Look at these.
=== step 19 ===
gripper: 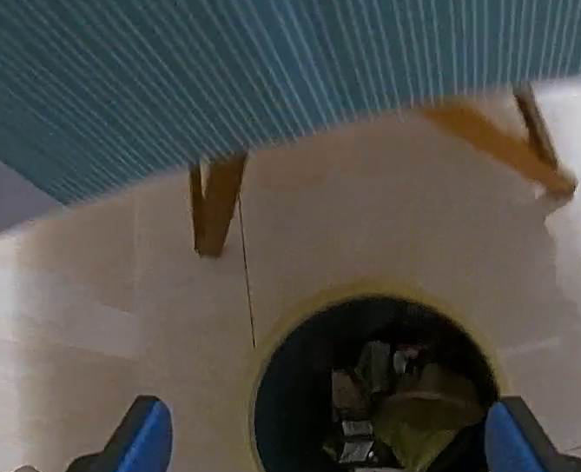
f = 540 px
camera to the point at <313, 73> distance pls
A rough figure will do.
7 in

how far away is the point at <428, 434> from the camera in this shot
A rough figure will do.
21 in

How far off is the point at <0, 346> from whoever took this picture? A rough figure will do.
35 in

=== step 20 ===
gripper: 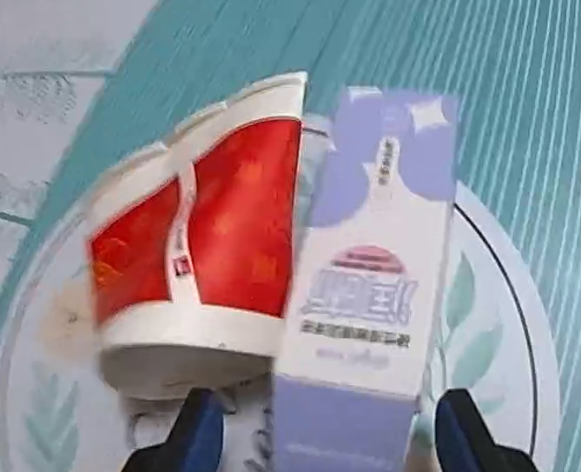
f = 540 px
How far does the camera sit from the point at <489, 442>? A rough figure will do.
4 in

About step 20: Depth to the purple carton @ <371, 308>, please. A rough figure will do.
4 in

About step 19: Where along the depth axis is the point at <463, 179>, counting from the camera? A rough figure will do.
28 in

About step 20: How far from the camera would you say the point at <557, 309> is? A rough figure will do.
6 in

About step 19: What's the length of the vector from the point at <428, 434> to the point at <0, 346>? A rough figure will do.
31 in

